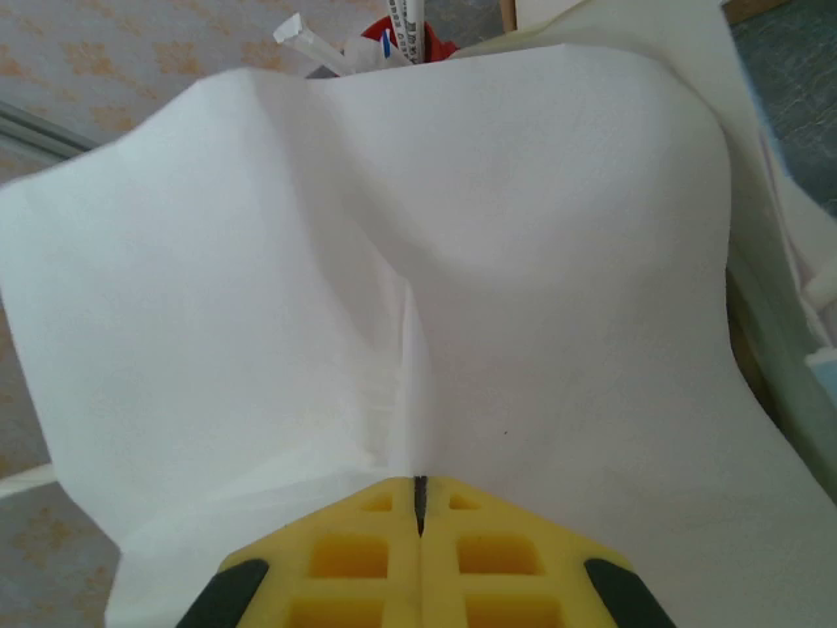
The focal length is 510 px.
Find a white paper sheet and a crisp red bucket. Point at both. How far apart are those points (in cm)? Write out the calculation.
White paper sheet: at (542, 143), depth ≈ 12.2 cm
Crisp red bucket: at (437, 46), depth ≈ 33.6 cm
Gap across the image ≈ 13.6 cm
Depth gap = 33.6 - 12.2 = 21.4 cm
Total distance = sqrt(gap across the image^2 + depth gap^2) = sqrt(13.6^2 + 21.4^2) = 25.4 cm
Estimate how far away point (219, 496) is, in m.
0.129
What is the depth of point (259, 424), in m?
0.125
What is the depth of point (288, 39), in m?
0.238
